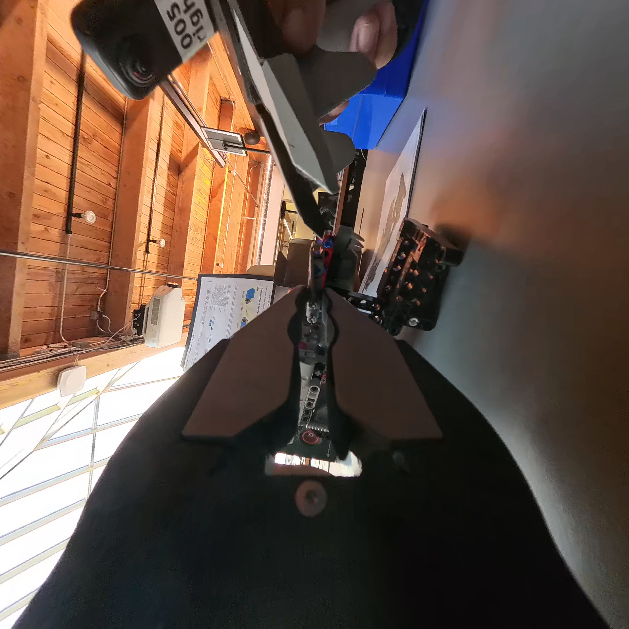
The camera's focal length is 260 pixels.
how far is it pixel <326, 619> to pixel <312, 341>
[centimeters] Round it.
~14 centimeters
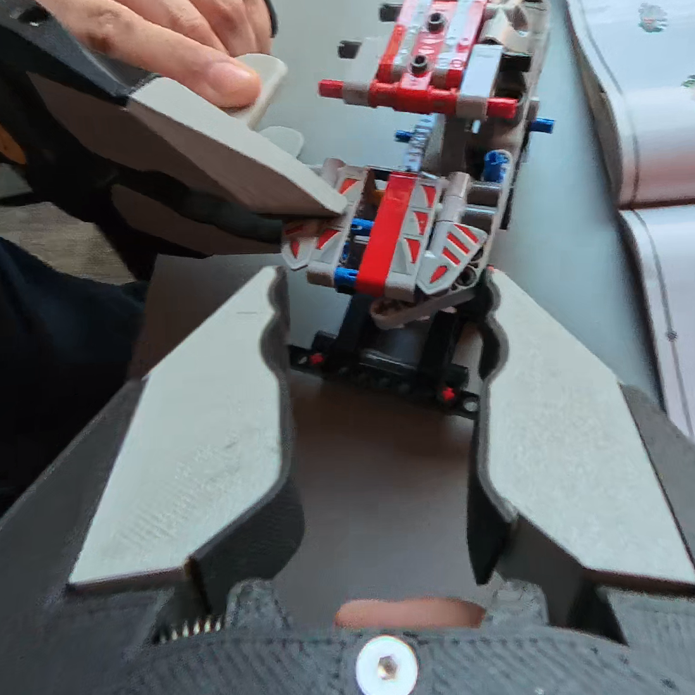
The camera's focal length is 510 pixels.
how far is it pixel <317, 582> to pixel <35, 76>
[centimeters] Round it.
~18 centimeters
